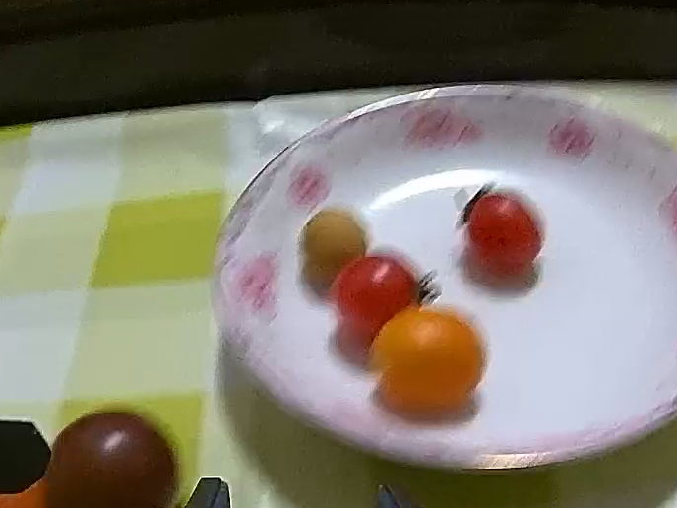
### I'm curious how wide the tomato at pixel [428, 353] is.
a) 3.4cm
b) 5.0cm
a

